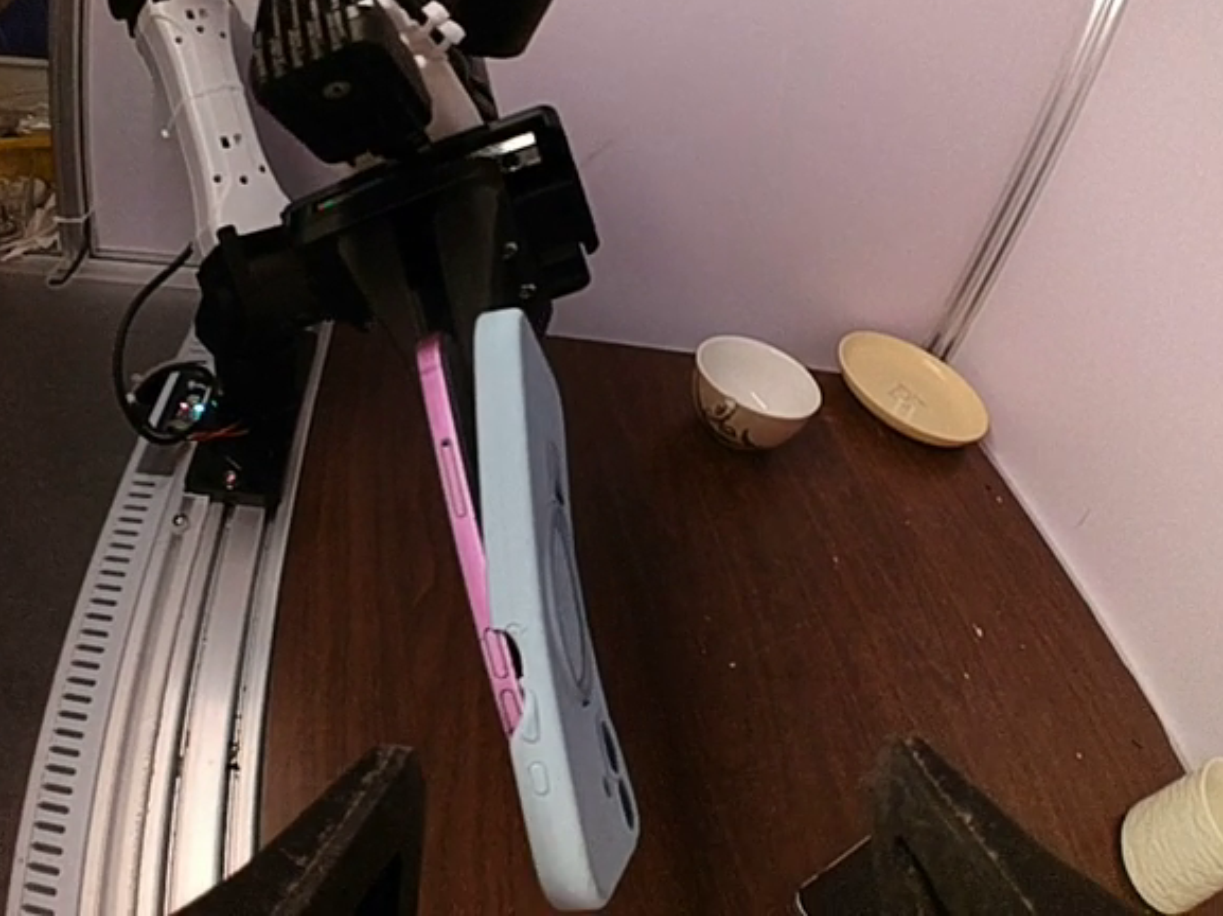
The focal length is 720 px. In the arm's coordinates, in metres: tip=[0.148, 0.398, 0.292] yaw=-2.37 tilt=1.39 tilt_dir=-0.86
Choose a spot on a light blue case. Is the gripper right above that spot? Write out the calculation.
Light blue case: pixel (579, 815)
Where the gripper would land: (566, 896)
Offset right in the picture ≈ 0.000 m
Offset up in the picture ≈ 0.016 m
Picture right, in the arm's axes = (cos(yaw), sin(yaw)) = (cos(-2.37), sin(-2.37)) = (-0.717, -0.697)
Picture up, in the arm's axes = (-sin(yaw), cos(yaw)) = (0.697, -0.717)
Move = offset right × picture right + offset up × picture up = 0.000 × (-0.717, -0.697) + 0.016 × (0.697, -0.717) = (0.011, -0.011) m
Target = tip + move = (0.148, 0.398) + (0.011, -0.011) = (0.159, 0.387) m
Distance to move = √(0.011² + (-0.011)²) = 0.016 m
Lined up (within 0.02 m)? 0.016 < 0.02, so yes
